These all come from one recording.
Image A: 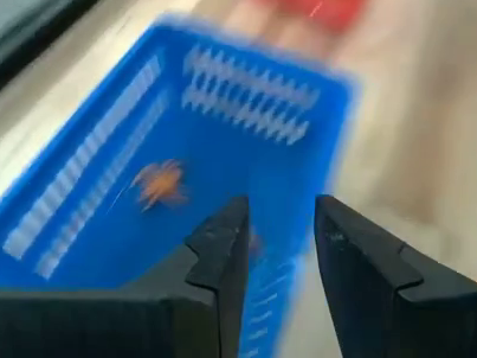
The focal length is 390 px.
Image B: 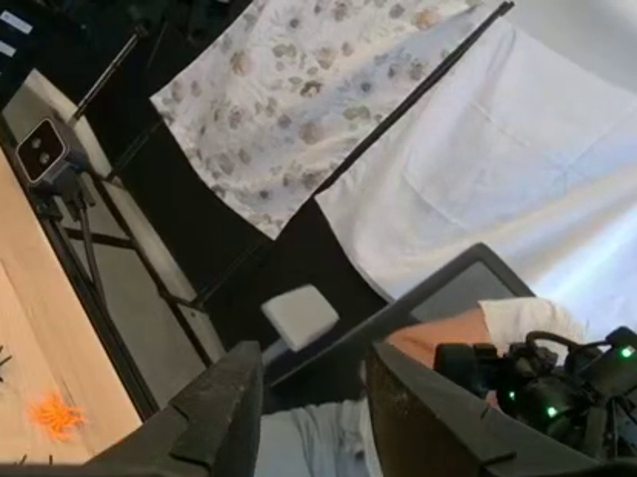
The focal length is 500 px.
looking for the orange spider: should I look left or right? left
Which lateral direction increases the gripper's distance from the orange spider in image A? right
